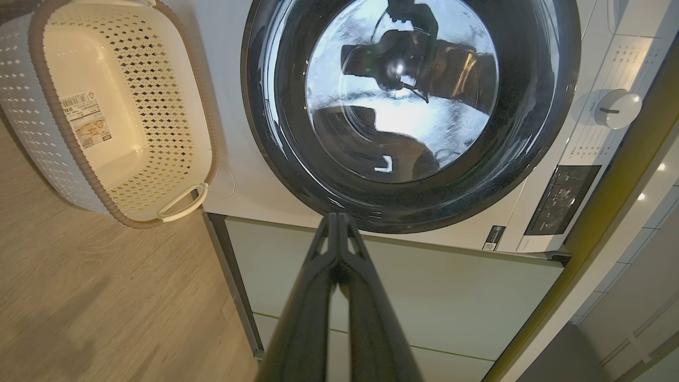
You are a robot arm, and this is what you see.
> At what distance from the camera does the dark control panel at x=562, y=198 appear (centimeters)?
43.6 centimeters.
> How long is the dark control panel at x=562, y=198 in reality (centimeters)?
I make the dark control panel at x=562, y=198 about 14.0 centimeters.
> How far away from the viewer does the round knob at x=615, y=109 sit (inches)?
It's roughly 13.6 inches from the lens.
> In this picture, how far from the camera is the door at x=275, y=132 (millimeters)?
Approximately 448 millimeters.
